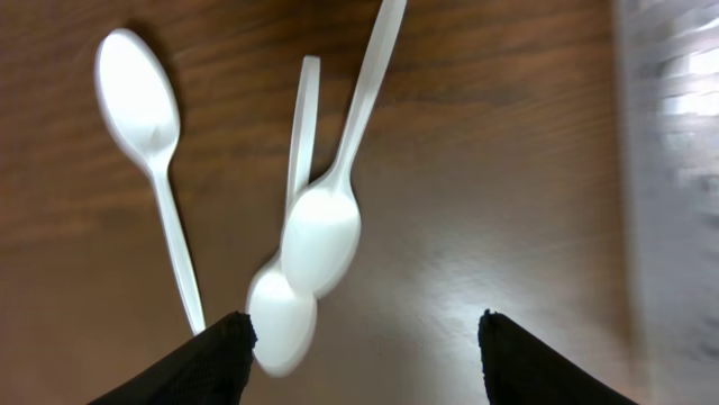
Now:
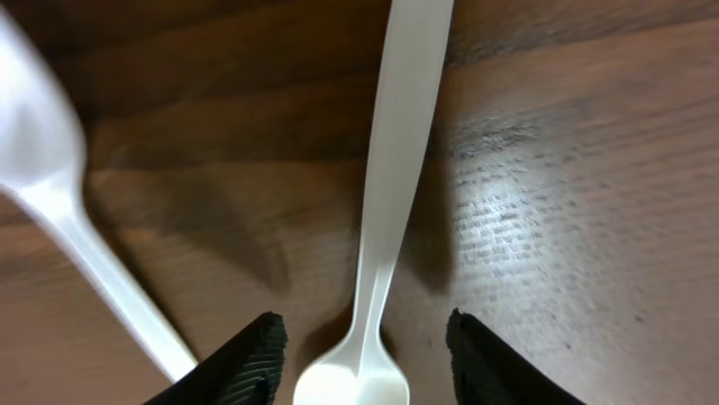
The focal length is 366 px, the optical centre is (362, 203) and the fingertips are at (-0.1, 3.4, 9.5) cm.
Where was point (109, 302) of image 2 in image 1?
[168, 247]
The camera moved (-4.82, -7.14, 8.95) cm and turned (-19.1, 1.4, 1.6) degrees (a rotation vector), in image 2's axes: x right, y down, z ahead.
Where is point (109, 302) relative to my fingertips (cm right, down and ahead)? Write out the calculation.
In image 1: (168, 247)
Lens distortion: small
Without the rotation = (168, 247) rotated by (19.1, -1.4, -1.6) degrees = (153, 129)
Disparity in y = 129 − 302 = -173 px
Pixels from centre = 129 − 203 = -74 px
Depth = (focal length × move down − pixels from centre × move ahead) / disparity = (366 × (-7.14) − (-74) × 8.95) / (-173) = (-2613.24 − (-662.3)) / (-173) = -1950.94 / (-173) = 11.3 cm
Right of the camera = (x − centre x) × depth / focal length = (109 − 362) × 11.3 / 366 = -7.8 cm
Down from the camera = (y − centre y) × depth / focal length = (302 − 203) × 11.3 / 366 = 3.1 cm
Offset = (right, down, depth) − fingertips = (-7.8, 3.1, 11.3) − (-0.1, 3.4, 9.5) = (-7.7, -0.3, 1.8) cm
Would the fingertips close on that exact spot? no
